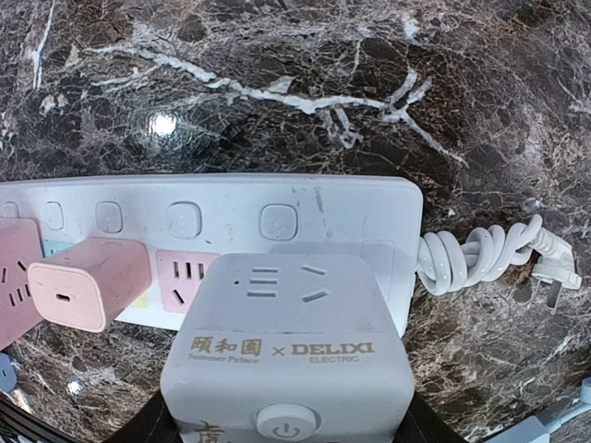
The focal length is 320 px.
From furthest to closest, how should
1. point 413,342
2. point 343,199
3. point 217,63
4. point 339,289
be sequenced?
point 413,342, point 217,63, point 343,199, point 339,289

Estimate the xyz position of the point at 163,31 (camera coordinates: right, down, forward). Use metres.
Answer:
(-0.068, -0.105, 0.144)

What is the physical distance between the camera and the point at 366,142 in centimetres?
14.9

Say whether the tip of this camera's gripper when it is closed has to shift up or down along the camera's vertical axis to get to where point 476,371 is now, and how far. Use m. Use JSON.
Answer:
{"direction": "down", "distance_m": 0.050}

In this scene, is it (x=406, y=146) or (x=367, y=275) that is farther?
(x=406, y=146)

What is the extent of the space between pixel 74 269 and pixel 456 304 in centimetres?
19.3

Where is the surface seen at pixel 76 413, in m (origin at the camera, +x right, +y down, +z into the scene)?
(-0.206, 0.186, 0.223)

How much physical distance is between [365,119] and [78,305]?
0.153 meters

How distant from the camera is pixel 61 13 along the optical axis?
0.470ft

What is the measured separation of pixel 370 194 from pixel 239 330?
0.080 meters

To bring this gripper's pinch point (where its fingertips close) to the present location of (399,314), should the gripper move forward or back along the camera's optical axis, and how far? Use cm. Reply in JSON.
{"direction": "forward", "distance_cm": 4.4}

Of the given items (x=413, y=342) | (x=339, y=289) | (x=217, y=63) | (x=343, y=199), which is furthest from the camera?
(x=413, y=342)

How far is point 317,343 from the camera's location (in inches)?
2.61

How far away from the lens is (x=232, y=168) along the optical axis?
0.519 feet

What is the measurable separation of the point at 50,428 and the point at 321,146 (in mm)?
413

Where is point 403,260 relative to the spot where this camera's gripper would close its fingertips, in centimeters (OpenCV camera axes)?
(5.0, -3.5, 3.7)

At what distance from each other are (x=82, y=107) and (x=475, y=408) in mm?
339

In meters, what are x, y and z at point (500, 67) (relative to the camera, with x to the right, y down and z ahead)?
(0.117, -0.085, 0.132)

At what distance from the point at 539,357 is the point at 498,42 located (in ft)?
0.705

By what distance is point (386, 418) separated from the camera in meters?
0.060

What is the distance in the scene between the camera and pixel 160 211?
134mm

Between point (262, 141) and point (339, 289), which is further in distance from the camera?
point (262, 141)

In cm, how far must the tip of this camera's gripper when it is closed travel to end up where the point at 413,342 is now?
11.0

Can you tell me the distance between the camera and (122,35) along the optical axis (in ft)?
0.477

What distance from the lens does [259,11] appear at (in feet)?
0.453

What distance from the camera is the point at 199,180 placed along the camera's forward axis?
0.131 m

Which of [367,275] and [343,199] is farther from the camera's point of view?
[343,199]
